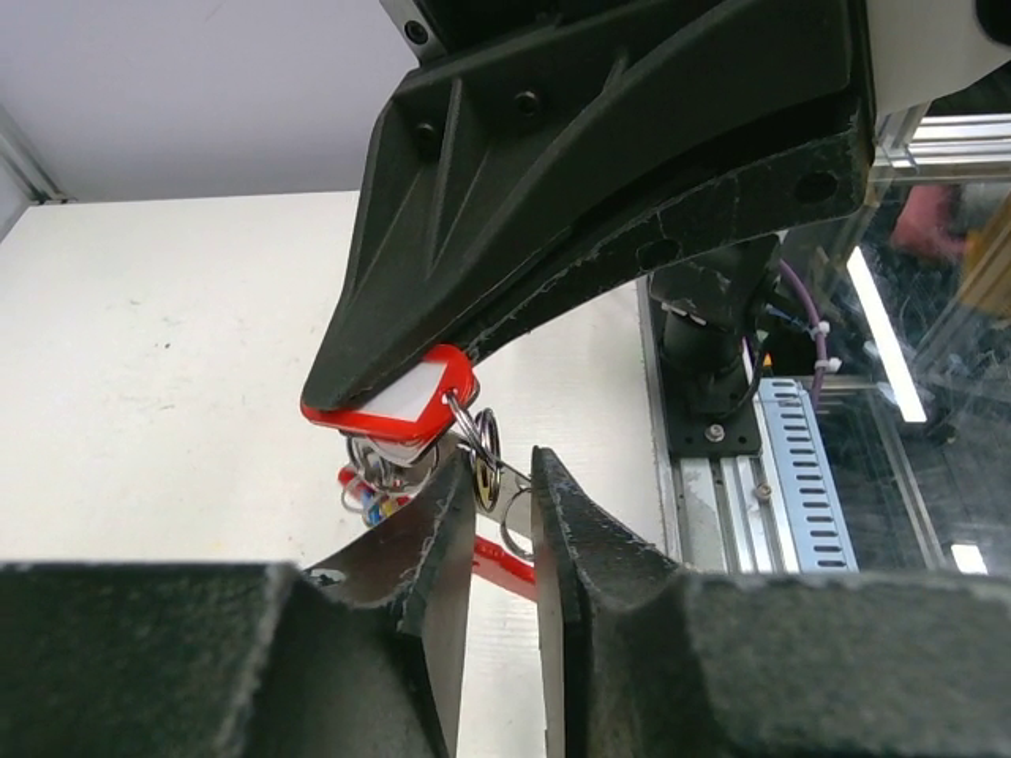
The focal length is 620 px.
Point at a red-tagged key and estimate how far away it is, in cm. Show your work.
Position in the image: (408, 414)
Edge pixels: (348, 432), (473, 376)
Size in pixels = √((473 - 348)² + (432 - 376)²) = 137 px
True size ≈ 2.9 cm
Distance = focal length · true size / size in pixels = 620 · 2.9 / 137 = 13.1 cm
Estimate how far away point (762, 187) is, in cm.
12.3
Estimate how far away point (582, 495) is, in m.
0.110
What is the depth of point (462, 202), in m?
0.136
